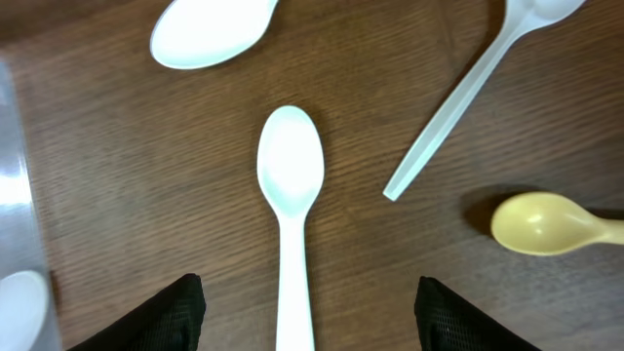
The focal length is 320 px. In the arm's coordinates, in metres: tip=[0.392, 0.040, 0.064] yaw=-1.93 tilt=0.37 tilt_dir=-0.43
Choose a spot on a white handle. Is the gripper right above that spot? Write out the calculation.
White handle: pixel (439, 128)
Where the gripper would land: (305, 233)
Offset right in the picture ≈ 0.069 m
Offset up in the picture ≈ 0.055 m
Picture right, in the arm's axes = (cos(yaw), sin(yaw)) = (cos(-1.93), sin(-1.93)) = (-0.352, -0.936)
Picture up, in the arm's axes = (-sin(yaw), cos(yaw)) = (0.936, -0.352)
Move = offset right * picture right + offset up * picture up = 0.069 * (-0.352, -0.936) + 0.055 * (0.936, -0.352) = (0.027, -0.084) m
Goal = tip + move = (0.392, 0.040) + (0.027, -0.084) = (0.419, -0.044) m
Length of the move = sqrt(0.027^2 + (-0.084)^2) = 0.088 m
Lined up (within 0.02 m)? 0.088 >= 0.02, so no
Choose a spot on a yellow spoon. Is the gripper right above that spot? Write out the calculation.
Yellow spoon: pixel (542, 225)
Where the gripper would land: (305, 233)
Offset right in the picture ≈ 0.119 m
Offset up in the picture ≈ 0.006 m
Picture right, in the arm's axes = (cos(yaw), sin(yaw)) = (cos(-1.93), sin(-1.93)) = (-0.352, -0.936)
Picture up, in the arm's axes = (-sin(yaw), cos(yaw)) = (0.936, -0.352)
Move = offset right * picture right + offset up * picture up = 0.119 * (-0.352, -0.936) + 0.006 * (0.936, -0.352) = (-0.036, -0.113) m
Goal = tip + move = (0.392, 0.040) + (-0.036, -0.113) = (0.356, -0.073) m
Length of the move = sqrt((-0.036)^2 + (-0.113)^2) = 0.119 m
Lined up (within 0.02 m)? 0.119 >= 0.02, so no
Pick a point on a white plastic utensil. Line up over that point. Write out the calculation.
White plastic utensil: pixel (527, 22)
Where the gripper would land: (305, 233)
Offset right in the picture ≈ 0.108 m
Offset up in the picture ≈ 0.107 m
Picture right, in the arm's axes = (cos(yaw), sin(yaw)) = (cos(-1.93), sin(-1.93)) = (-0.352, -0.936)
Picture up, in the arm's axes = (-sin(yaw), cos(yaw)) = (0.936, -0.352)
Move = offset right * picture right + offset up * picture up = 0.108 * (-0.352, -0.936) + 0.107 * (0.936, -0.352) = (0.062, -0.139) m
Goal = tip + move = (0.392, 0.040) + (0.062, -0.139) = (0.454, -0.099) m
Length of the move = sqrt(0.062^2 + (-0.139)^2) = 0.152 m
Lined up to begin with (within 0.02 m)? 0.152 >= 0.02, so no
